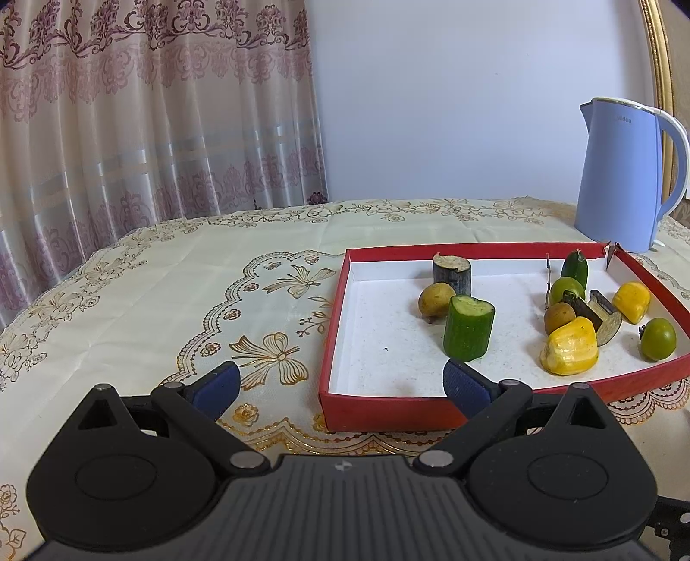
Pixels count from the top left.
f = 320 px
distance camera to the surface at 105,86 (inches): 21.4
the surface at 314,528 z distance from camera (inches): 1.7
depth at the surface at 428,322 (inches): 9.9
depth gap the surface at 525,147 vs the surface at 104,366 (inches): 27.2
the surface at 429,109 z-depth (inches): 39.5
sensor-to-surface at 156,72 distance (inches): 26.2
Euclidean distance the surface at 428,322 to the surface at 104,366 (inches): 11.4
